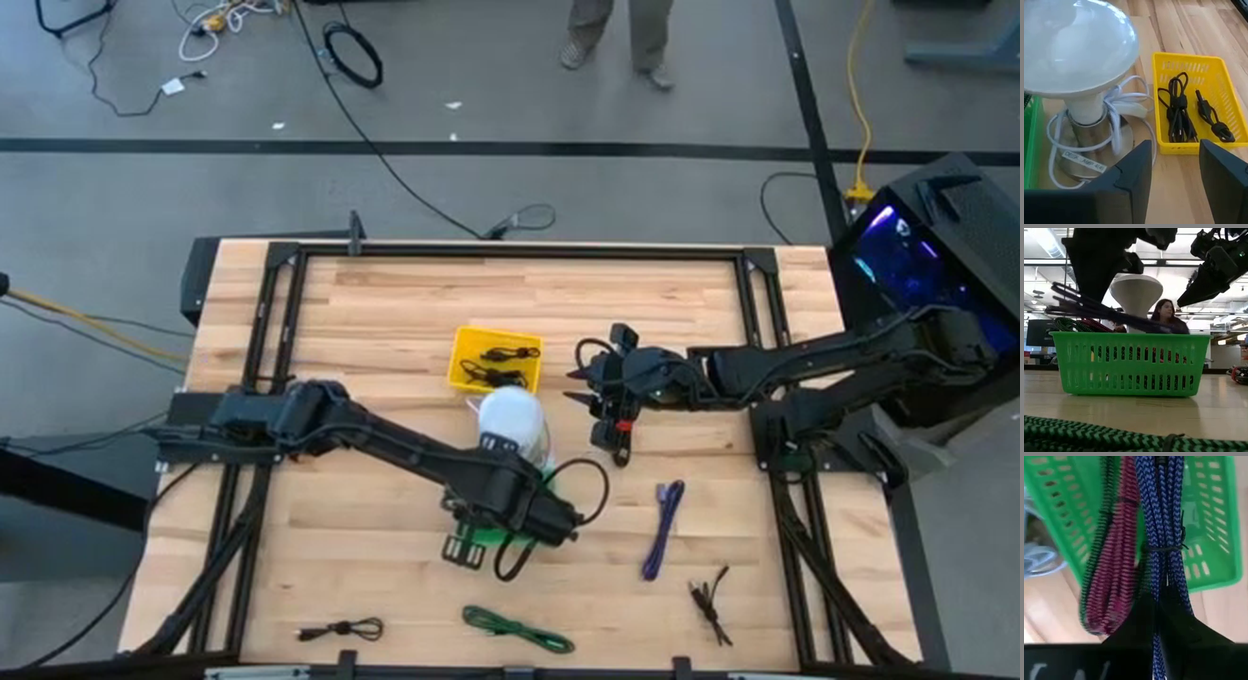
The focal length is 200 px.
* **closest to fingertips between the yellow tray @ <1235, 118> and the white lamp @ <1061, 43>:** The white lamp
